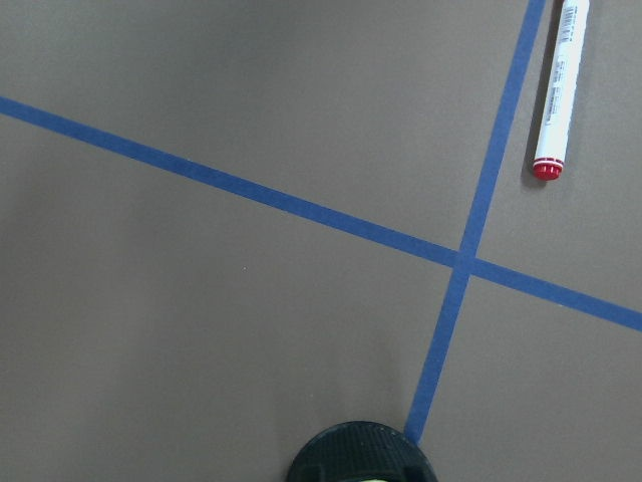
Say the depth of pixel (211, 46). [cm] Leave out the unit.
29

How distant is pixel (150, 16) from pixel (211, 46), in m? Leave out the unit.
0.04

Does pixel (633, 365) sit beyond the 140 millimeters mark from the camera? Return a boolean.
True

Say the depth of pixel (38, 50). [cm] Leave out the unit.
29

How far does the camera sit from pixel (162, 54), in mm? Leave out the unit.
285

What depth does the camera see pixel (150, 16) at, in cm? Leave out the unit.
29

